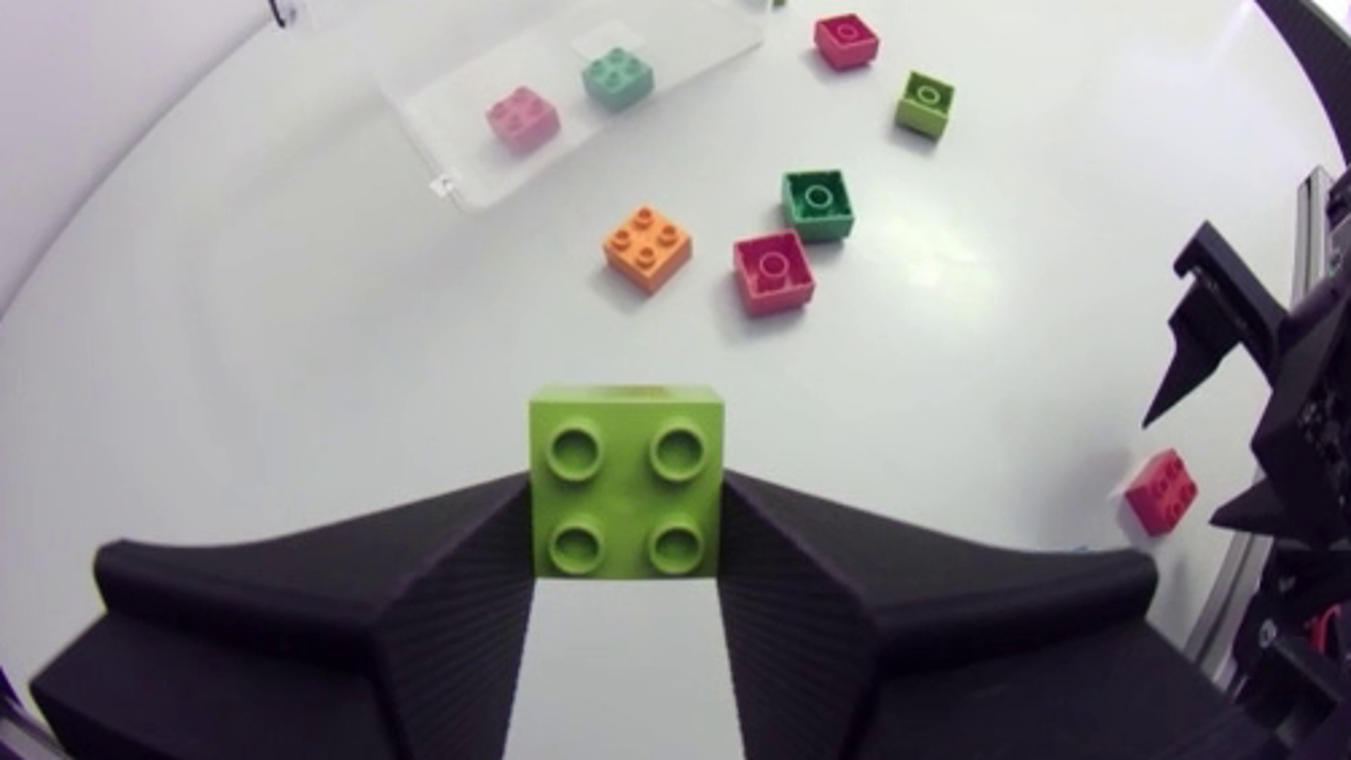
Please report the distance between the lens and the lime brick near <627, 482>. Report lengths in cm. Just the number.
9.6
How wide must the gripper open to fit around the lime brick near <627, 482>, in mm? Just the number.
31
